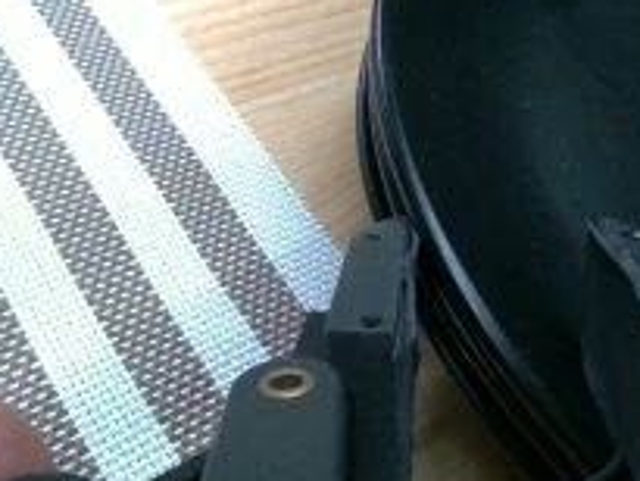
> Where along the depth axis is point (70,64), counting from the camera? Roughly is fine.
approximately 168 mm
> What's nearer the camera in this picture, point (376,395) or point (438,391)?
point (376,395)
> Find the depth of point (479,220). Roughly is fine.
approximately 124 mm
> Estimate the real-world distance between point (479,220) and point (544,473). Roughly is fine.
approximately 51 mm
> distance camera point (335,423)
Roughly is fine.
approximately 65 mm
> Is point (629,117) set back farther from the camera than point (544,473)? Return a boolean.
true
